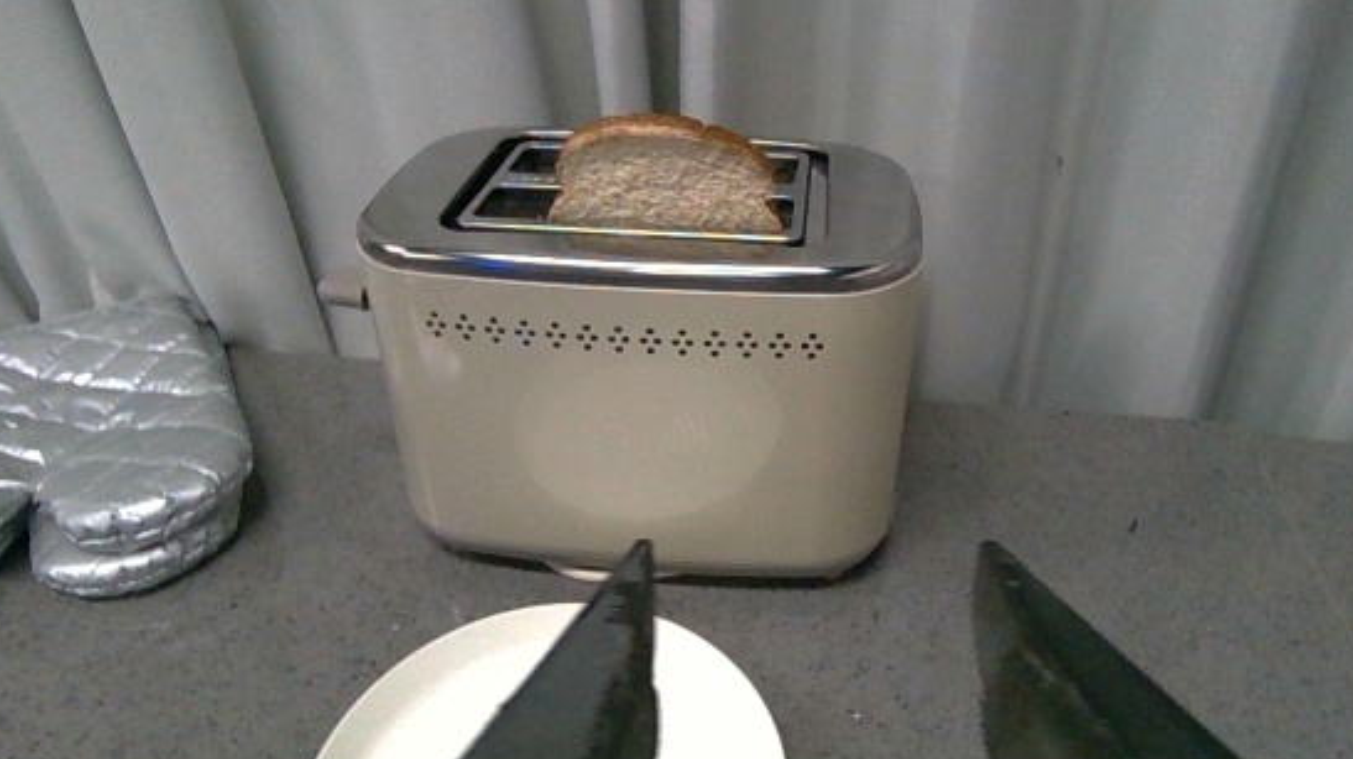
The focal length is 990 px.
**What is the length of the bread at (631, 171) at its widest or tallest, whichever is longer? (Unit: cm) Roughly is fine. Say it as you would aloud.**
nine centimetres

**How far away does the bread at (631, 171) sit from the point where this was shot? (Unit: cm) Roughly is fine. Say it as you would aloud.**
forty-one centimetres

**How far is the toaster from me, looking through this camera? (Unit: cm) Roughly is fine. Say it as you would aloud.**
forty-two centimetres

